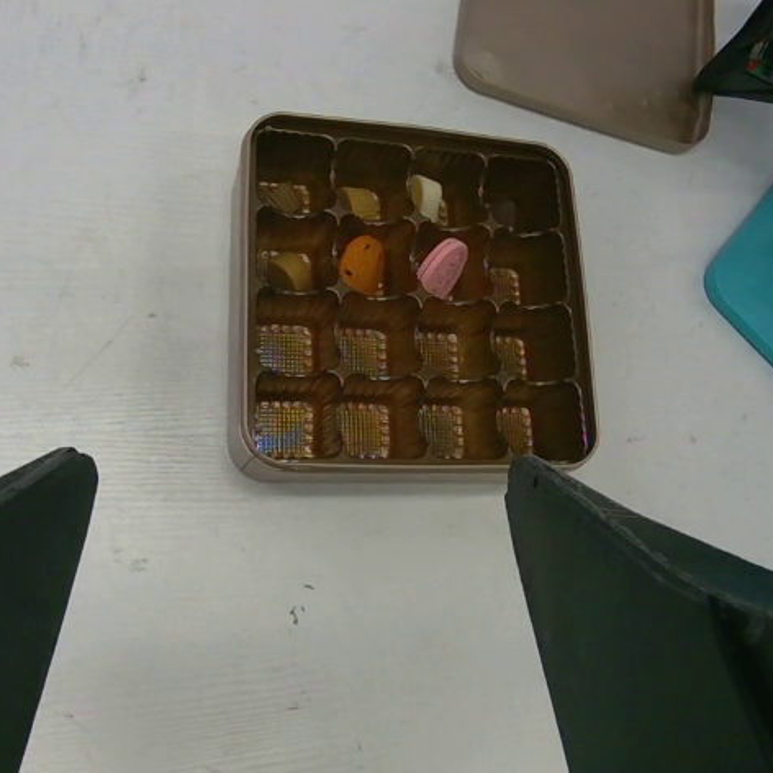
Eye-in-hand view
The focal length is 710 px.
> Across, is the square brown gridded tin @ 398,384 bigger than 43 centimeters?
no
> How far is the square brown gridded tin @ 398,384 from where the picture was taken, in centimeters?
About 37.9 centimeters.
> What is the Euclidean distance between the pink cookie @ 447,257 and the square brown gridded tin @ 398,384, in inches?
The distance is about 2.8 inches.
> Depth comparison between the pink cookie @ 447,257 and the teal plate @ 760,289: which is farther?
The teal plate, it's more distant.
